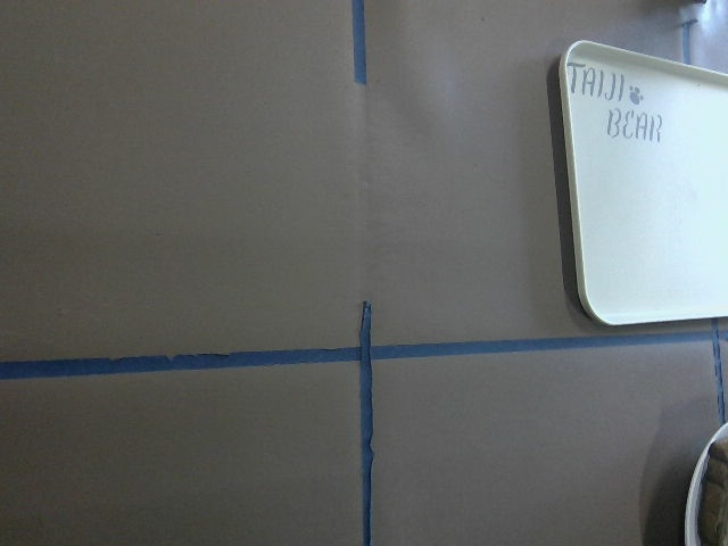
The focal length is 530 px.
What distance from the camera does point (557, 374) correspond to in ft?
1.510

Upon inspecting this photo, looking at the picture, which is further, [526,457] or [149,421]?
[526,457]

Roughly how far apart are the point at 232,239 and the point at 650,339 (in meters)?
0.406

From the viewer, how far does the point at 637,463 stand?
0.487 meters

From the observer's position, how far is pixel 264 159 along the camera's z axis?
372 millimetres

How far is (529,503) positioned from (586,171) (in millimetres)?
301

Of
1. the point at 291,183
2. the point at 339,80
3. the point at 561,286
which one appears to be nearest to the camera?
the point at 291,183

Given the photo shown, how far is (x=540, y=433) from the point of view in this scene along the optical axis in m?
0.446

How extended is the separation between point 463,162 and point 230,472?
297 millimetres

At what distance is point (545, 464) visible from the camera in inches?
17.49

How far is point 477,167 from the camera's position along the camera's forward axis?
0.447 metres

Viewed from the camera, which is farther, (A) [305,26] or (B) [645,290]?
(B) [645,290]

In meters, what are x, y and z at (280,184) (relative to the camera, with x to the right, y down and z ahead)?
(-0.060, -0.065, 0.374)

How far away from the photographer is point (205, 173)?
0.354 m

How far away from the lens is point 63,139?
32.1 centimetres

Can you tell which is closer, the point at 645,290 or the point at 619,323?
the point at 619,323

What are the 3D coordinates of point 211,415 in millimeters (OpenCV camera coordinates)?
(-98, 89, 339)

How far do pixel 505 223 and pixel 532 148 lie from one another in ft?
0.257

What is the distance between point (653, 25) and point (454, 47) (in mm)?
267

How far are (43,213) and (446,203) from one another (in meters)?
0.283

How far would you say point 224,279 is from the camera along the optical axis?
0.351m

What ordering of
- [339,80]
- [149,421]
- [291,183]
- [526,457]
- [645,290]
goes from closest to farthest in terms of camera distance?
[149,421] < [291,183] < [339,80] < [526,457] < [645,290]

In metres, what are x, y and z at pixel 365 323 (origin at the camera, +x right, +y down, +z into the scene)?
(0.001, 0.035, 0.390)
